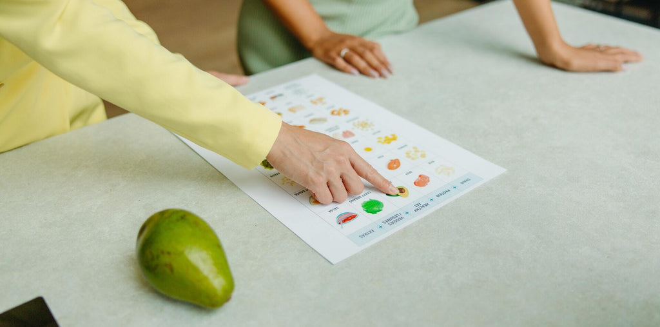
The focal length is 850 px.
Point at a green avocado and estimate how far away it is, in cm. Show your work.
Location: (184, 259)
Endpoints: (146, 219), (225, 301)
Span in pixels = √((225 - 146)² + (301 - 219)²) = 114 px
True span ≈ 9.6 cm
Distance from the camera = focal length · true span / span in pixels = 850 · 9.6 / 114 = 71.6 cm
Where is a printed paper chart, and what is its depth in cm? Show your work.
Location: (379, 146)
Endpoints: (182, 138), (501, 172)
Span in pixels = √((501 - 182)² + (172 - 138)²) = 321 px
True span ≈ 33.9 cm
Distance from the camera = focal length · true span / span in pixels = 850 · 33.9 / 321 = 89.8 cm
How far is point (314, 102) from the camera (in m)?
1.04
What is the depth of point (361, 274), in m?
0.76
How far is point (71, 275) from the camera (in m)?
0.77
